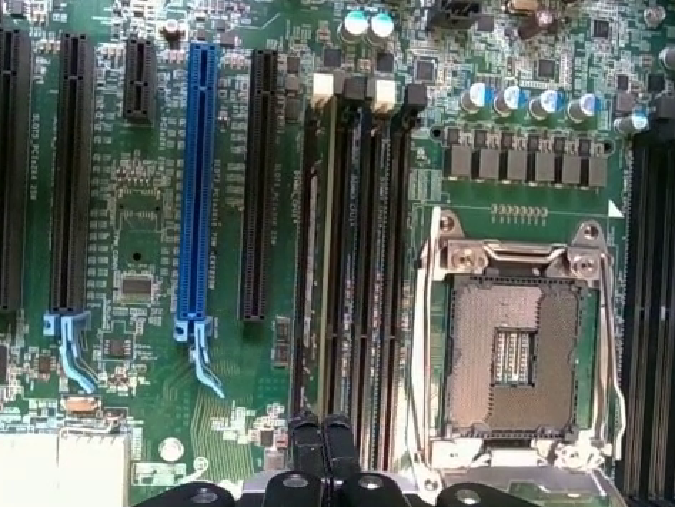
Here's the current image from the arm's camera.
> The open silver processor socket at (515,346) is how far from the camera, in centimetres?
20.4 centimetres
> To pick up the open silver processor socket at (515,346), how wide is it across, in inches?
3.0 inches
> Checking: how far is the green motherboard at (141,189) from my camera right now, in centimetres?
19.0 centimetres
